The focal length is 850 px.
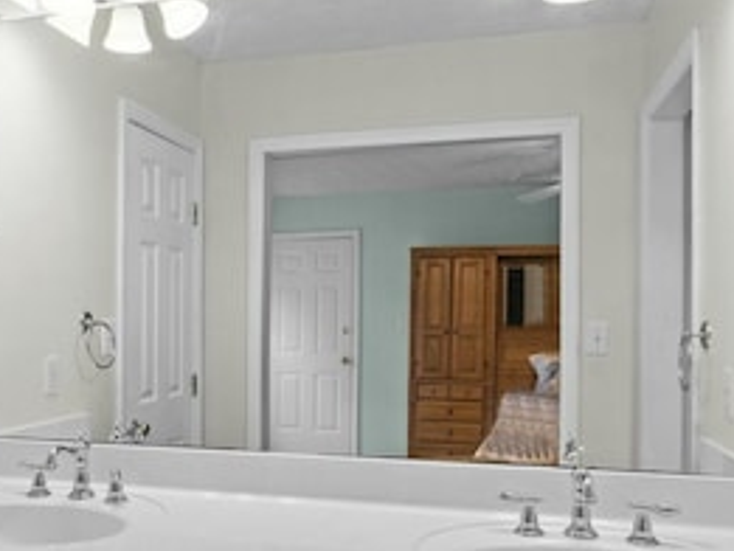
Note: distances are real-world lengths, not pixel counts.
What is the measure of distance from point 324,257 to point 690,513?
2.98 ft

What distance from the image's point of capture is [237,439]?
1950 millimetres

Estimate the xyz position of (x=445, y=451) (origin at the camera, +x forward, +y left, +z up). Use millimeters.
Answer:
(1841, -161, -380)

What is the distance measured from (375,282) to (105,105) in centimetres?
80

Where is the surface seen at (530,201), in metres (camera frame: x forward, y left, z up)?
(1.85, -0.33, 0.16)

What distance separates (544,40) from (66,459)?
4.73ft

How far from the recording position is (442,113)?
1.90 m

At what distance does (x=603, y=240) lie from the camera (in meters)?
1.84

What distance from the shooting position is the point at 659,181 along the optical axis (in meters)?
1.83

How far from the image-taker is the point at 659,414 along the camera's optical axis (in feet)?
5.85

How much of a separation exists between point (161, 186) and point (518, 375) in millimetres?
936

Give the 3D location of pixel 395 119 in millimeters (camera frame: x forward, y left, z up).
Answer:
(1916, -53, 344)

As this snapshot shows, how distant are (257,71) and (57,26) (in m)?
0.53

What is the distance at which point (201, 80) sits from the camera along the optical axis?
6.53 ft

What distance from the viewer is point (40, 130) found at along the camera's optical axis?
2.06 m

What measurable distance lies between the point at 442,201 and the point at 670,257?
1.56 ft

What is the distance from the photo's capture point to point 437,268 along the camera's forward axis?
6.14 feet

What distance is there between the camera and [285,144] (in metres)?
1.97
